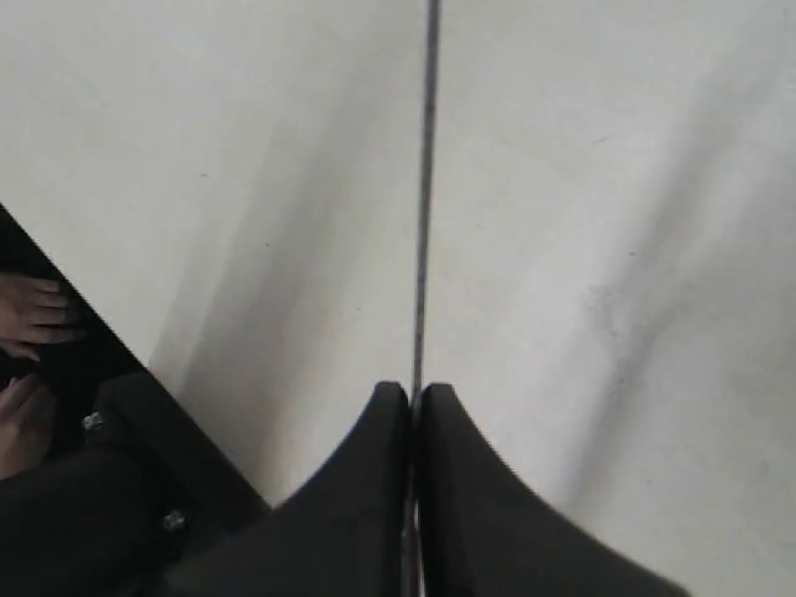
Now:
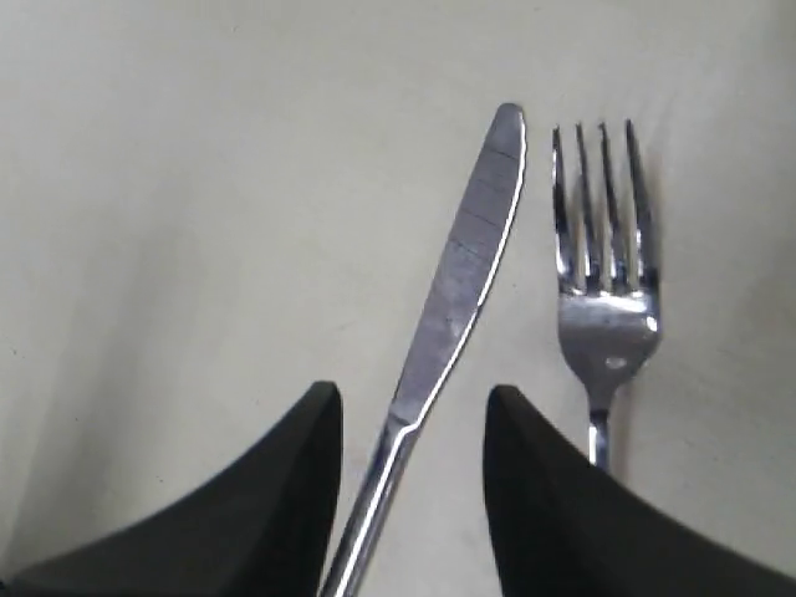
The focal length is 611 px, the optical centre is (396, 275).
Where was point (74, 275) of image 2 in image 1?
[274, 93]
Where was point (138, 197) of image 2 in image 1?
out of view
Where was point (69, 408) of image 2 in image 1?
[260, 234]
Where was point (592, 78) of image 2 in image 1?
out of view
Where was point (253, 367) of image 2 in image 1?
[481, 191]
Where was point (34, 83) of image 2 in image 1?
out of view
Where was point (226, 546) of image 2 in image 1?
on the gripper
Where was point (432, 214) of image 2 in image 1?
out of view
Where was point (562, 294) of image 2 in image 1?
out of view
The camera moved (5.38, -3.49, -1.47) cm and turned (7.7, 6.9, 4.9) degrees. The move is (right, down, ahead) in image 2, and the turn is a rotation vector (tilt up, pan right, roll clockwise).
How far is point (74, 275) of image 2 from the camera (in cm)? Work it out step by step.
In image 1: (274, 93)
Lens distortion: small
With the camera's turn undone = (274, 93) rotated by (-7.7, -6.9, -4.9) degrees = (188, 189)
Disparity in x = 188 − 74 = 114 px
Pixels from centre = 188 − 396 = -208 px
Depth = (focal length × move right − pixels from centre × move ahead) / disparity = (611 × 5.38 − (-208) × (-1.47)) / 114 = (3287.18 − 305.76) / 114 = 2981.42 / 114 = 26.2 cm
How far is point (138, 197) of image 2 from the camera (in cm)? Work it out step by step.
In image 1: out of view, so can't triangulate
Depth by eye ≈ 24.3 cm
